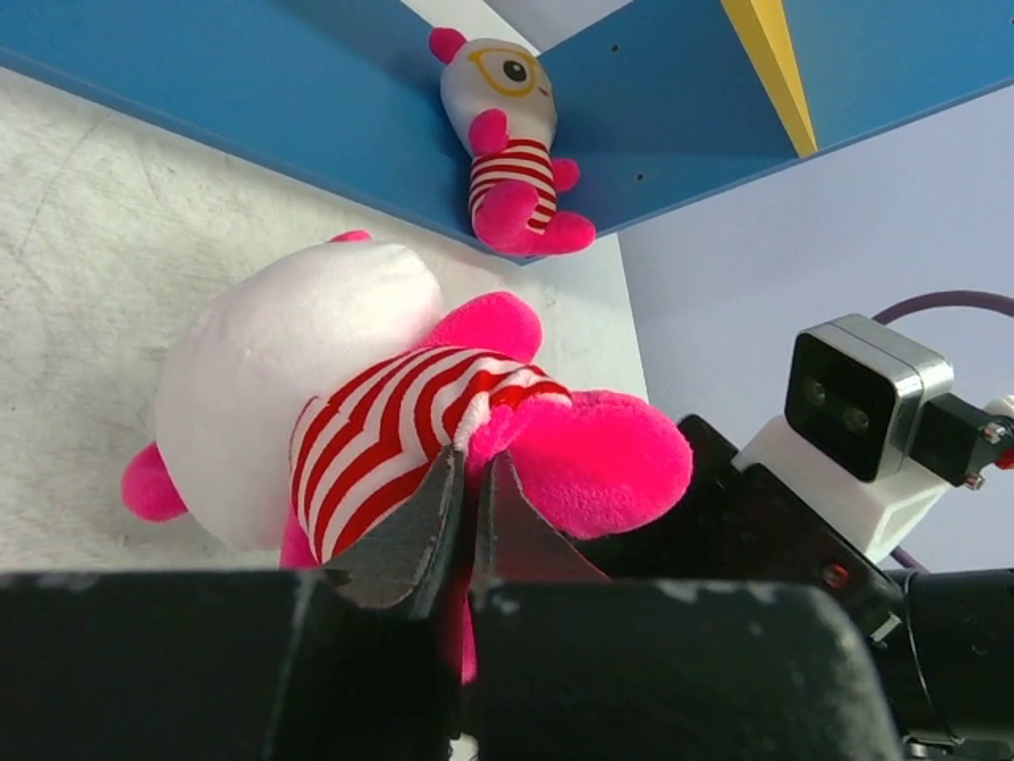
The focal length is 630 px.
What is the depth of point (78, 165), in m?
0.291
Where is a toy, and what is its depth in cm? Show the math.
Position in the image: (495, 86)
Opposite edges: (489, 40), (540, 255)
Size in pixels = √((540 - 489)² + (255 - 40)²) = 221 px
True size ≈ 17.6 cm
Distance = focal length × true size / size in pixels = 630 × 17.6 / 221 = 50.2 cm
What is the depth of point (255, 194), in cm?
37.1
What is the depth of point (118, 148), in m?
0.308
